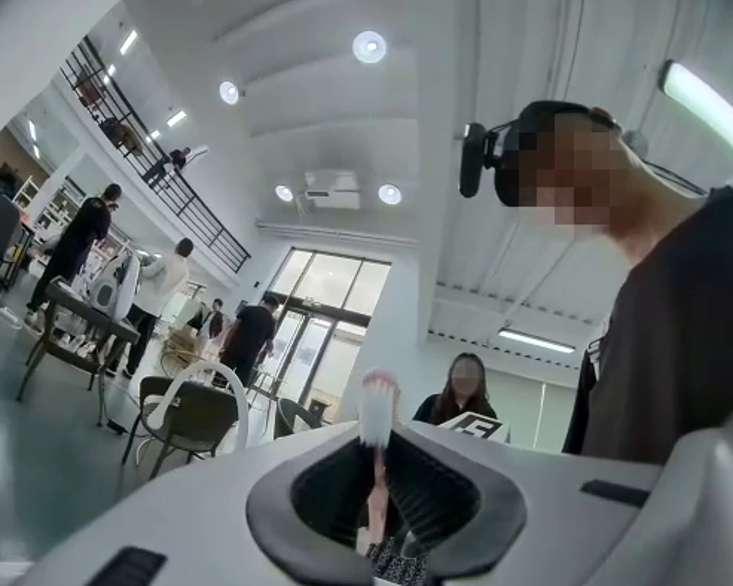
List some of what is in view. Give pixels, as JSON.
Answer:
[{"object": "white bristles", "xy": [378, 390]}]

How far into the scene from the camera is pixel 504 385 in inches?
149.87

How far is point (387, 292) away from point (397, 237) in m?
1.379

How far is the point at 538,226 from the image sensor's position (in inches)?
62.51

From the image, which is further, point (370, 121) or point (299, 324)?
point (299, 324)

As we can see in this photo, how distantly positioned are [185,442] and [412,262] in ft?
17.561

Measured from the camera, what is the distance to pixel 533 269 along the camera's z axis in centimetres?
201.5

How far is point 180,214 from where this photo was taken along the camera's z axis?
4.370 metres

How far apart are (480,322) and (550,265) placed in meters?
1.683

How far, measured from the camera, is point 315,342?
5278 millimetres

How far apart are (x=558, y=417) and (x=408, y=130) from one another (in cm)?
647.3

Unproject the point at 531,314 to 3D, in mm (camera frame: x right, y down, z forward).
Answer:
(2199, 250, 2547)

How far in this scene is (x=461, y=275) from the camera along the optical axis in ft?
8.579

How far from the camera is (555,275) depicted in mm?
1932

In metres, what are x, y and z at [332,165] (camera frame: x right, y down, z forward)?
(-0.851, -3.146, 5.181)

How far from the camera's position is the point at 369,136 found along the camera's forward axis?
4259 mm

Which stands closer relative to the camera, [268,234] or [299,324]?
[299,324]

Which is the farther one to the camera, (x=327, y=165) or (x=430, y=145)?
(x=327, y=165)
